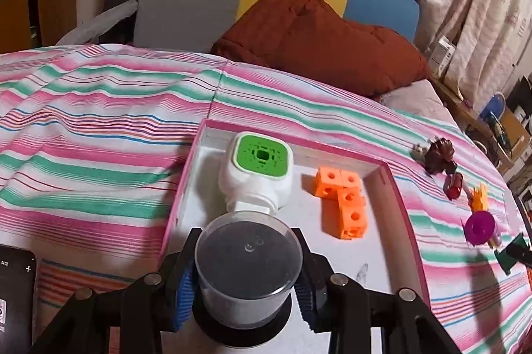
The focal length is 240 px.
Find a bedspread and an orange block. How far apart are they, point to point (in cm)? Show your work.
Bedspread: pixel (64, 147), depth ≈ 17.6 cm
Orange block: pixel (328, 182), depth ≈ 19.0 cm
Gap in the image plane ≈ 24.2 cm
Depth gap = 19.0 − 17.6 = 1.4 cm
Distance = √(gap in the image plane² + depth gap²) = √(24.2² + 1.4²) = 24.2 cm
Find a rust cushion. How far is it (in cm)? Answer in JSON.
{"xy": [292, 32], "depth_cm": 40.7}
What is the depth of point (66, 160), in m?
0.169
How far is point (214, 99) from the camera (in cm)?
26.3
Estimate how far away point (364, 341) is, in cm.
4.7
